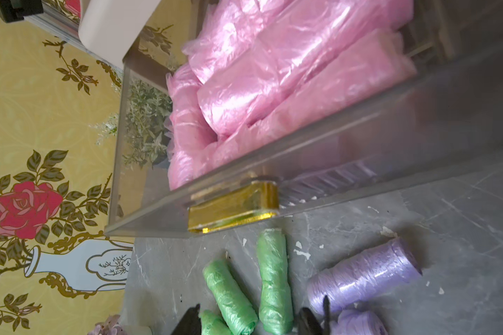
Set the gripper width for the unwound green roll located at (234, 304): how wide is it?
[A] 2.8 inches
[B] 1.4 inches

B

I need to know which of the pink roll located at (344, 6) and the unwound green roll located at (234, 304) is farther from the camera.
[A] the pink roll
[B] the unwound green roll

B

